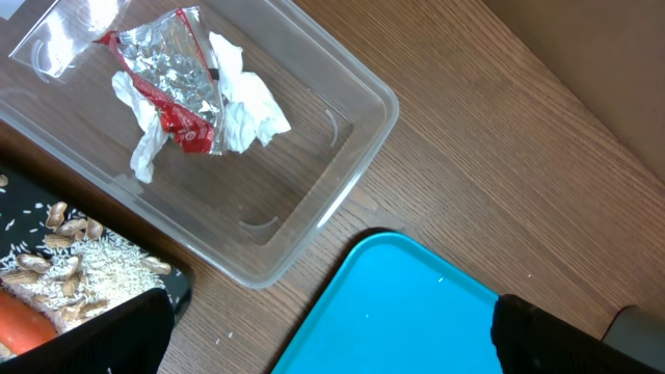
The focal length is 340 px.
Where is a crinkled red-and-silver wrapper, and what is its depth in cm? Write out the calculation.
Position in the image: (162, 52)
Endpoints: (147, 24), (192, 151)
Span in the image = sqrt((192 - 147)^2 + (151 - 24)^2) = 135 px
True span ≈ 10.6 cm
Distance from the camera = focal length * true span / span in the image = 340 * 10.6 / 135 = 26.7 cm
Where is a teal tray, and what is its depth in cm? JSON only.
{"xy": [398, 320], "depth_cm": 36.5}
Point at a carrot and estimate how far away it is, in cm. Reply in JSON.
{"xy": [26, 327], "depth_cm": 28.4}
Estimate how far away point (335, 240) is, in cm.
35.6
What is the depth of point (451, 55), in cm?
37.6
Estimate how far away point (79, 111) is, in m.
0.315
